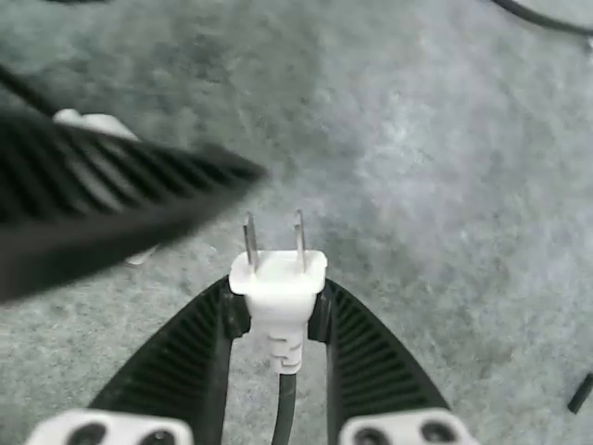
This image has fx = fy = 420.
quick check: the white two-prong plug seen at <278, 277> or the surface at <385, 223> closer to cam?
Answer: The white two-prong plug seen at <278, 277>
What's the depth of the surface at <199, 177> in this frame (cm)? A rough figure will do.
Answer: Approx. 7 cm
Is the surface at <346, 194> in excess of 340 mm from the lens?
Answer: No
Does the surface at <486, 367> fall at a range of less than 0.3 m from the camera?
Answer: Yes
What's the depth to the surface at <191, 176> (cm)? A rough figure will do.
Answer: Approx. 7 cm
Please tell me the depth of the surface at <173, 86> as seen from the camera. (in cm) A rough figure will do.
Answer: Approx. 15 cm
